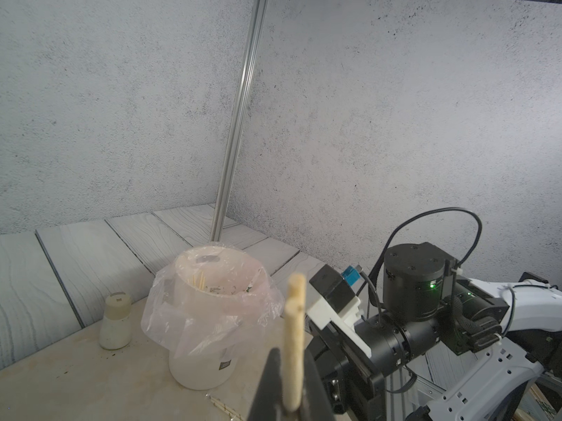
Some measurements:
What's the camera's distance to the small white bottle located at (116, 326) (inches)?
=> 20.1
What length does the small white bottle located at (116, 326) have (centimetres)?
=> 12.0
